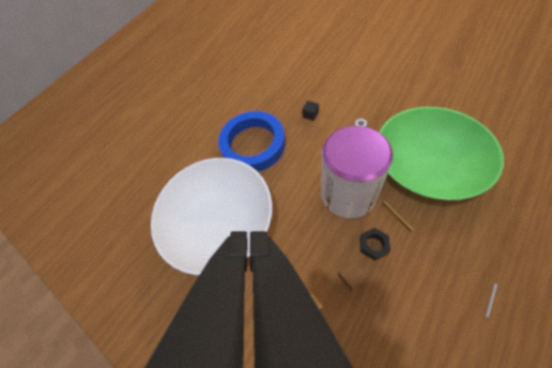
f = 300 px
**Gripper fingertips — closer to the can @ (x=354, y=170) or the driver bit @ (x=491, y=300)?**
can

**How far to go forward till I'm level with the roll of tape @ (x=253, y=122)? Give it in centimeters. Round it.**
40

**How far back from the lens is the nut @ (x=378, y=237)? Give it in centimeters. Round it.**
37

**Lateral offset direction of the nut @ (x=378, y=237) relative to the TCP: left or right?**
right

